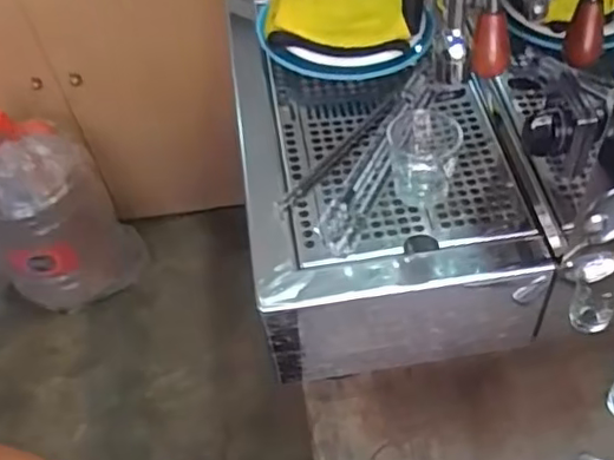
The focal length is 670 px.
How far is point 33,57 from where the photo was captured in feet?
5.194

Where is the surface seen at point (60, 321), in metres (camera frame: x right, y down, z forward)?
(-0.603, 0.237, 1.741)

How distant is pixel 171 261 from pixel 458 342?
144.1 cm

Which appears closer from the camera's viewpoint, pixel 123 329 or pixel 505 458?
pixel 505 458

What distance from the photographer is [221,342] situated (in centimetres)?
162.1

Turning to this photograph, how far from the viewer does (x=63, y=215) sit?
155.4cm

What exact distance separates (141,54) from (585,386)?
4.218ft

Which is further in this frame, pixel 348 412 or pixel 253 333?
pixel 253 333

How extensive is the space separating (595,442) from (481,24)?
34.1cm

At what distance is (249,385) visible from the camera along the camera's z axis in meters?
1.539

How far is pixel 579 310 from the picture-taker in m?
0.593

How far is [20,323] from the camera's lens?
5.886 feet

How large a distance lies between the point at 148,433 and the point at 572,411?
1.157 metres

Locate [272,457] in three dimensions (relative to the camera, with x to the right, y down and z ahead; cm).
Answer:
(-7.3, 50.0, 143.9)

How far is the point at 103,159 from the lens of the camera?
5.760 feet

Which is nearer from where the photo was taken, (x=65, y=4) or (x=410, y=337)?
(x=410, y=337)

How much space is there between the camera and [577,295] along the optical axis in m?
0.595

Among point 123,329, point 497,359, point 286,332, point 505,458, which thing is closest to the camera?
point 286,332

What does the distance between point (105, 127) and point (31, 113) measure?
0.162 meters

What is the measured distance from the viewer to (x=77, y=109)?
1.668 metres

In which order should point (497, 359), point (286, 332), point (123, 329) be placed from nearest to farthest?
point (286, 332) < point (497, 359) < point (123, 329)

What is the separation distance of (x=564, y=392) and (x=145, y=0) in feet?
4.086

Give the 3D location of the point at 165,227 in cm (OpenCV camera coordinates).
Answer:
(-38.4, 0.2, 195.1)
